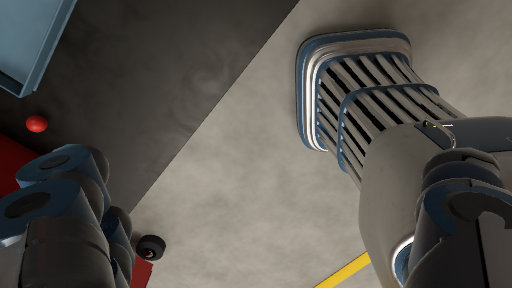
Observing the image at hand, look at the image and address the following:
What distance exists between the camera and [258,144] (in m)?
1.490

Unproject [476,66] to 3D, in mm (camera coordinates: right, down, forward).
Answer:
(1030, -362, 1285)

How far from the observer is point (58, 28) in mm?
435

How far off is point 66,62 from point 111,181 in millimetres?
253

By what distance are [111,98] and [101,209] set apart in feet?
1.601

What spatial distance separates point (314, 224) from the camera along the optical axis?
69.08 inches

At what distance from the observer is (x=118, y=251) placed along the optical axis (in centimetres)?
9.9

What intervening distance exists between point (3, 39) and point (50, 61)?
0.240 feet

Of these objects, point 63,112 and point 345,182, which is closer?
point 63,112

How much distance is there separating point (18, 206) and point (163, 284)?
2.320 metres

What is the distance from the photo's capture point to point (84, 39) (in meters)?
0.461

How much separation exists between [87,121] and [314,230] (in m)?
1.554

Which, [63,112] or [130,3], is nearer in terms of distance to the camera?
[130,3]

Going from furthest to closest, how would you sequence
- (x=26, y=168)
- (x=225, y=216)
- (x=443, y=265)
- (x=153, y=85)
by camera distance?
(x=225, y=216) → (x=153, y=85) → (x=26, y=168) → (x=443, y=265)

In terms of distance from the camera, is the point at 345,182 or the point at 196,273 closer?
the point at 345,182

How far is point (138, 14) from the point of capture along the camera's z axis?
0.443 metres

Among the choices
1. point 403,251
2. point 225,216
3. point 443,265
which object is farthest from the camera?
point 225,216

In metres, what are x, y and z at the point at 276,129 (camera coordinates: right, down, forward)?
(0.108, -0.076, 1.447)

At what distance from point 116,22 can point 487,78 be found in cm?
158.9

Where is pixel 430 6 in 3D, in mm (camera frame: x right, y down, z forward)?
(742, -585, 1171)

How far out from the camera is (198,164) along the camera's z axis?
5.097ft

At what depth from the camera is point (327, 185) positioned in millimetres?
1612

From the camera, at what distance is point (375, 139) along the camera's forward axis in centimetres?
58.2
